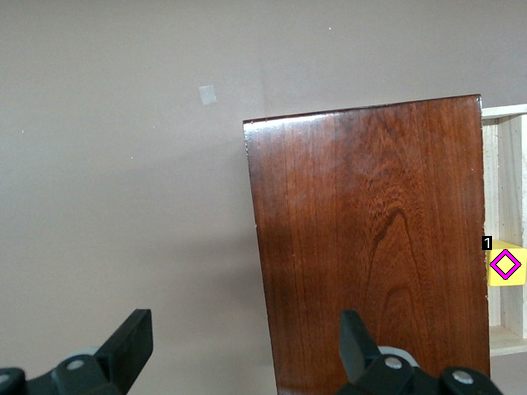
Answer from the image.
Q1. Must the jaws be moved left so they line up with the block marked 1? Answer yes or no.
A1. no

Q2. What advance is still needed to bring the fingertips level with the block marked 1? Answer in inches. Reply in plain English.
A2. I'd say 9.3 in.

